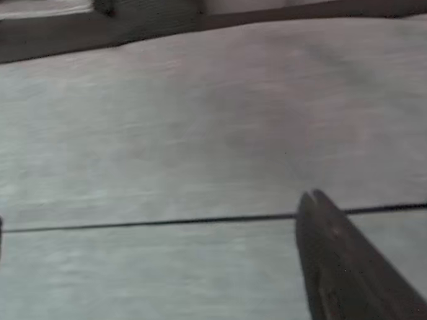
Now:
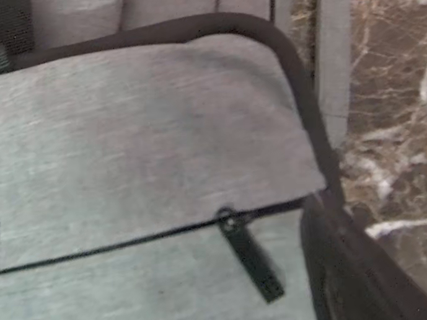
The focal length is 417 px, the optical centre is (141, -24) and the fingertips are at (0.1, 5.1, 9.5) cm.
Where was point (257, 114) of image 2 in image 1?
out of view
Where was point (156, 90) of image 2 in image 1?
[365, 64]
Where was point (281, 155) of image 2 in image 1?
out of view
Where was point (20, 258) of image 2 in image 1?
[214, 211]
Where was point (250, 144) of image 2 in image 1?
out of view
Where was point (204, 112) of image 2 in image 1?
[421, 92]
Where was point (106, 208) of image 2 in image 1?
[309, 175]
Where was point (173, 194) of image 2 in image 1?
[384, 171]
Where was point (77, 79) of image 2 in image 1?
[277, 45]
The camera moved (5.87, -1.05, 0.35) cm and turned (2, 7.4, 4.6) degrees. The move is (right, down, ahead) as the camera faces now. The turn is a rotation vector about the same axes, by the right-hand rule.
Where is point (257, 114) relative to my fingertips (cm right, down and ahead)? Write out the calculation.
In image 1: out of view, so can't triangulate
Estimated depth ≈ 15.3 cm
Right of the camera ≈ 4.3 cm
Down from the camera ≈ 4.7 cm
From the fingertips = (right, down, depth) − fingertips = (4.3, 4.7, 15.3) − (0.1, 5.1, 9.5) = (4.2, -0.4, 5.8) cm
Is that point where the fingertips would close? no
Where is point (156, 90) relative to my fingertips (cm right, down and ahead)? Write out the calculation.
In image 1: (365, 64)
Lens distortion: small
Without the rotation = (365, 64) rotated by (-2, -7.4, -4.6) degrees = (307, 58)
Shift in x = 307 − 156 = 151 px
Pixels from centre = 307 − 141 = 166 px
Depth = (focal length × move right − pixels from centre × move ahead) / shift = (417 × 5.87 − 166 × 0.35) / 151 = (2447.79 − 58.1) / 151 = 2389.69 / 151 = 15.8 cm
Right of the camera ≈ 0.6 cm
Down from the camera ≈ 4.0 cm
From the fingertips = (right, down, depth) − fingertips = (0.6, 4.0, 15.8) − (0.1, 5.1, 9.5) = (0.5, -1.1, 6.3) cm
Is that point where the fingertips would close? no
